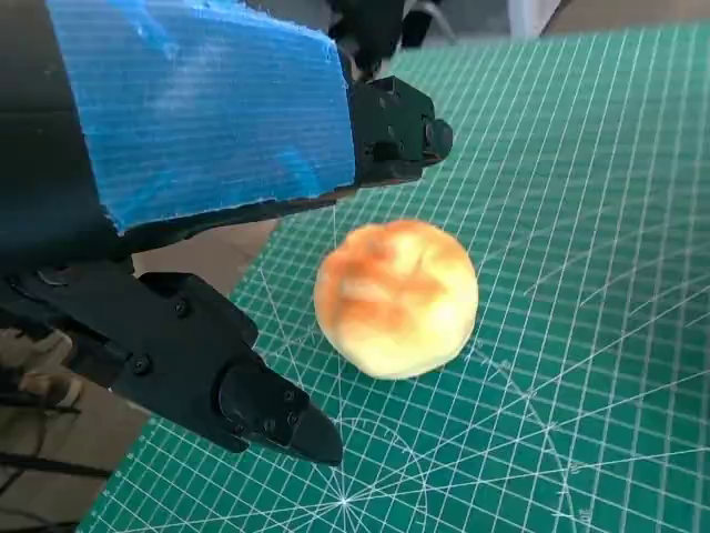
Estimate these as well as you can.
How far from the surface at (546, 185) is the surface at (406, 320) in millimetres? about 130 mm
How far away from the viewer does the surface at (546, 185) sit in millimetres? about 245 mm
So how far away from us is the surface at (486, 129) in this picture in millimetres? about 291 mm
